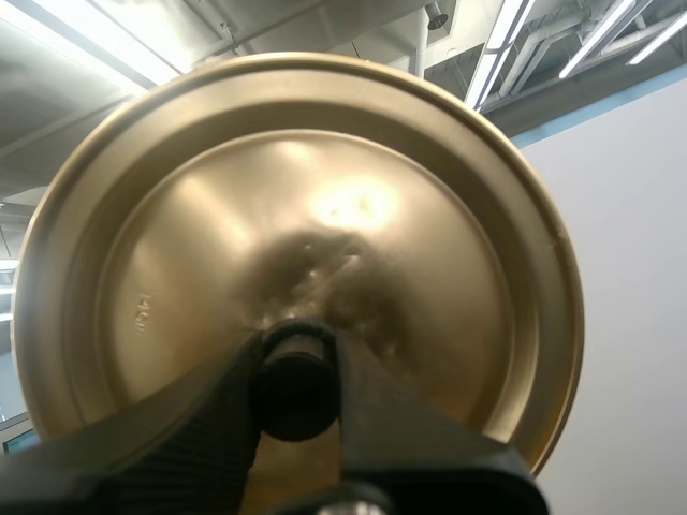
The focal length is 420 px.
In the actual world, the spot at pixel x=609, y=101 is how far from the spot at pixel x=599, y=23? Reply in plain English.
The distance of the spot at pixel x=609, y=101 from the spot at pixel x=599, y=23 is about 1.238 meters.
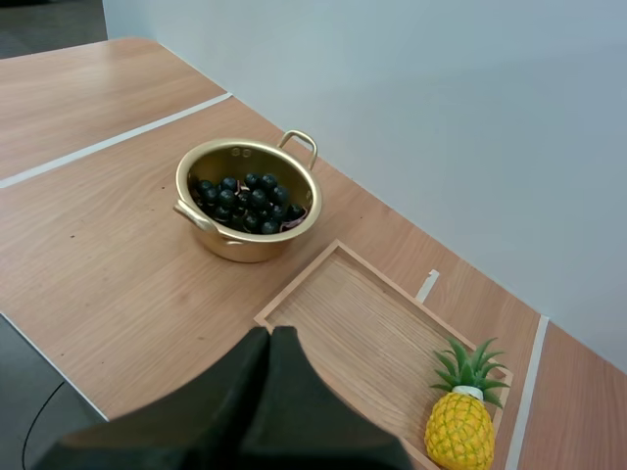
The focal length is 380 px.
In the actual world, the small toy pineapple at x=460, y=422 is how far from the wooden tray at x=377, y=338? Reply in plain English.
The distance of the small toy pineapple at x=460, y=422 from the wooden tray at x=377, y=338 is about 0.122 meters.
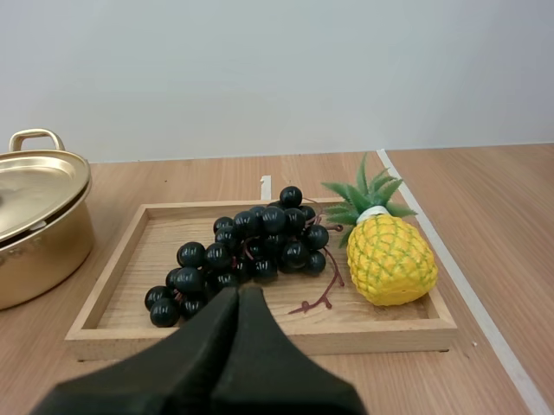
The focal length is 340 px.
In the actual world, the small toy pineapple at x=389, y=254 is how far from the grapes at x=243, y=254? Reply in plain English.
The distance of the small toy pineapple at x=389, y=254 from the grapes at x=243, y=254 is about 0.112 meters.
